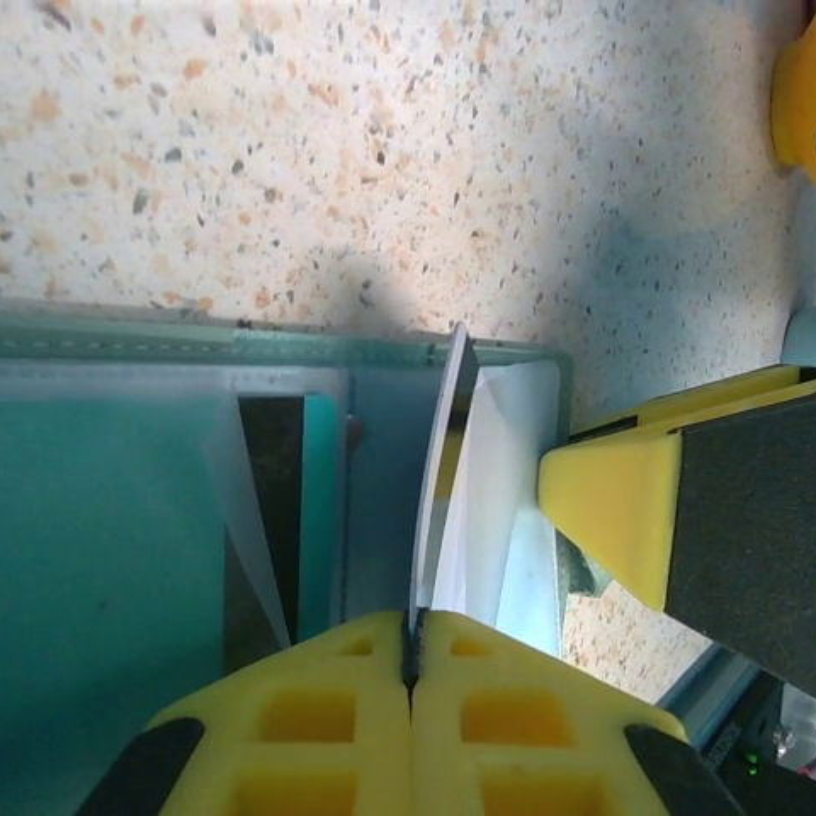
<question>In a horizontally flipped copy of this photo, is the dark strip located at x=267, y=510 to the right or left of the thin credit card located at x=439, y=459?</question>
<answer>right</answer>
<question>Pushing the dark strip located at x=267, y=510 leftward: does that bring it nearer the image centre?</question>
<answer>no</answer>
